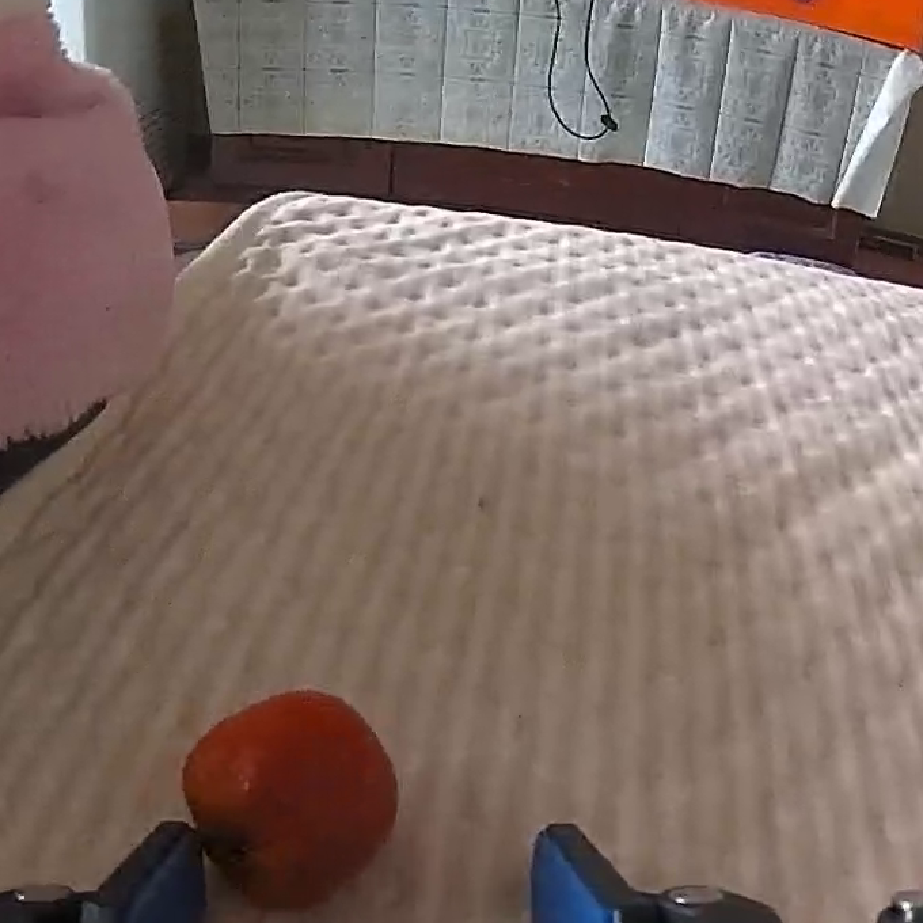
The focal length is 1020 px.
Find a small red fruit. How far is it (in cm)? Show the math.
Position in the image: (292, 792)
Edge pixels: (244, 709), (342, 885)
Span in pixels = √((342 - 244)² + (885 - 709)²) = 201 px
Physical span ≈ 3.3 cm
Distance from the camera = focal length × physical span / span in pixels = 1020 × 3.3 / 201 = 16.7 cm
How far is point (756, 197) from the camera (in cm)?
154.6
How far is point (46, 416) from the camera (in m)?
0.228
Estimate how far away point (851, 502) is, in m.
0.280
